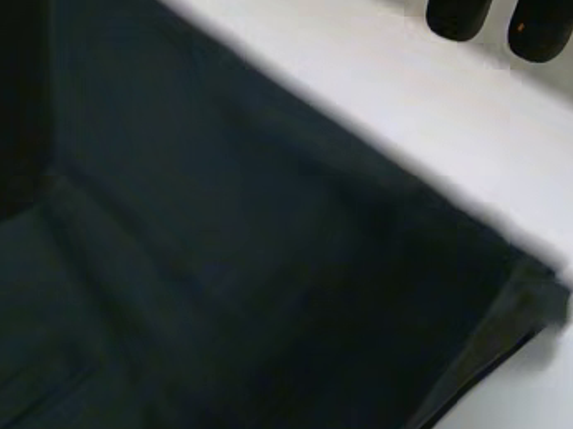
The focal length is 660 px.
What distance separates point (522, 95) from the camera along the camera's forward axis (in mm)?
628

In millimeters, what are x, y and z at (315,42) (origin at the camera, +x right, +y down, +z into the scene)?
(28, -166, 615)

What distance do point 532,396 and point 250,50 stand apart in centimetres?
37.9

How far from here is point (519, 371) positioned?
0.316m

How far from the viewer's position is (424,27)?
70.7 cm

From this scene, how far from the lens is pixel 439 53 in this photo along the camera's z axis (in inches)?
25.99

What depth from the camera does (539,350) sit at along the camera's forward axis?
0.331m

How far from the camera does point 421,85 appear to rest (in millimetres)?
595

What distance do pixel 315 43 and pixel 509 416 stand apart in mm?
411

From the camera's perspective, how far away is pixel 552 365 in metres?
0.326

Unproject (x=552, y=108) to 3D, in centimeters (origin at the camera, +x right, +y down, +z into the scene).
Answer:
(25.7, -10.2, 61.9)

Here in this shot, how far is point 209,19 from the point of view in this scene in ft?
1.974

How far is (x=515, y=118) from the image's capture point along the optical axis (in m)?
0.585

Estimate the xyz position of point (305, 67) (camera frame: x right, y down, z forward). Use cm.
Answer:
(1.7, -13.1, 57.0)
